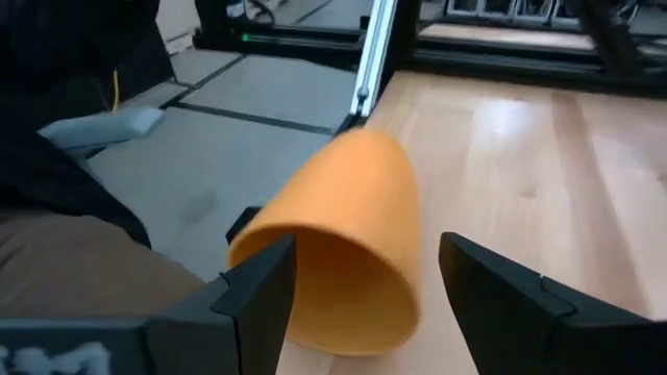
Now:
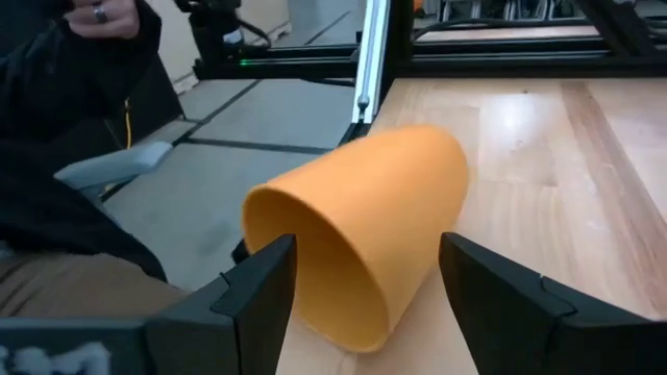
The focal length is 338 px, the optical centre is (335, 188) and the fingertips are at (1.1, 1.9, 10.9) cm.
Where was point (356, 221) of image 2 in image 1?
[355, 224]
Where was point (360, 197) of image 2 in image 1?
[359, 200]
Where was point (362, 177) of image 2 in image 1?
[362, 181]
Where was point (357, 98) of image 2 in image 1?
[358, 89]
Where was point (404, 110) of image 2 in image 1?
[401, 107]
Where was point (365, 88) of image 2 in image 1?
[366, 80]
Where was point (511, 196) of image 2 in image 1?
[493, 203]
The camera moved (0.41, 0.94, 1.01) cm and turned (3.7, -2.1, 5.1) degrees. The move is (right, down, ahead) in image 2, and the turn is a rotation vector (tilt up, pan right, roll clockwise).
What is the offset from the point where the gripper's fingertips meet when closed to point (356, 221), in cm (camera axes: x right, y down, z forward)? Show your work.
Match in image 1: (355, 224)
Lens distortion: small
Corrected for the turn = (355, 224) rotated by (-3.7, 2.1, -5.1) degrees = (372, 244)
Parallax in y = 244 − 221 = 23 px
Pixels from centre = 244 − 188 = 56 px
Depth = (focal length × move down − pixels from centre × move ahead) ÷ parallax = (338 × 0.94 − 56 × 1.01) ÷ 23 = (317.72 − 56.56) ÷ 23 = 261.16 ÷ 23 = 11.4 cm
Right of the camera = (x − centre x) × depth ÷ focal length = (356 − 335) × 11.4 ÷ 338 = 0.7 cm
Down from the camera = (y − centre y) × depth ÷ focal length = (221 − 188) × 11.4 ÷ 338 = 1.1 cm
From the fingertips = (right, down, depth) − fingertips = (0.7, 1.1, 11.4) − (1.1, 1.9, 10.9) = (-0.4, -0.8, 0.5) cm
Is that point where the fingertips would close? maybe
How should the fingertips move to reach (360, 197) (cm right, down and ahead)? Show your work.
Match in image 1: (359, 200)
Lens distortion: small
Corrected for the turn = (359, 200) rotated by (-3.7, 2.1, -5.1) degrees = (374, 219)
Parallax in y = 219 − 197 = 22 px
Pixels from centre = 219 − 188 = 31 px
Depth = (focal length × move down − pixels from centre × move ahead) ÷ parallax = (338 × 0.94 − 31 × 1.01) ÷ 22 = (317.72 − 31.31) ÷ 22 = 286.41 ÷ 22 = 13.0 cm
Right of the camera = (x − centre x) × depth ÷ focal length = (360 − 335) × 13.0 ÷ 338 = 1.0 cm
Down from the camera = (y − centre y) × depth ÷ focal length = (197 − 188) × 13.0 ÷ 338 = 0.3 cm
From the fingertips = (right, down, depth) − fingertips = (1.0, 0.3, 13.0) − (1.1, 1.9, 10.9) = (-0.1, -1.6, 2.1) cm
Is that point where the fingertips would close? no
